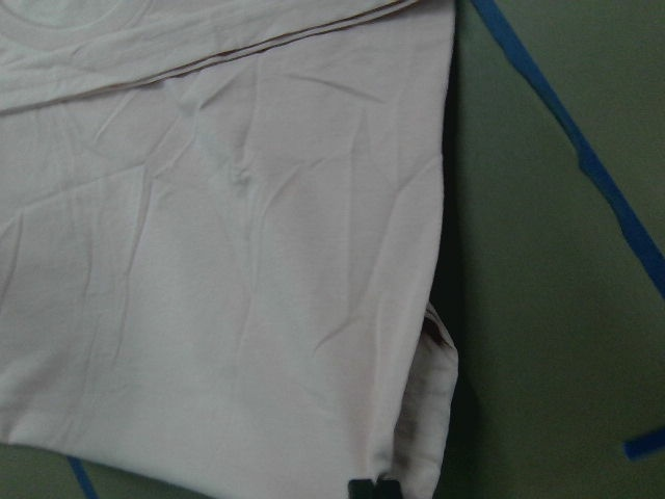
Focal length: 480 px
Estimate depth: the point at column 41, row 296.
Its depth is about 348 mm.
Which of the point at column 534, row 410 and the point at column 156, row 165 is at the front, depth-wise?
the point at column 534, row 410
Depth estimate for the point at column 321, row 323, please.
The camera is 268 mm from the point at column 321, row 323.
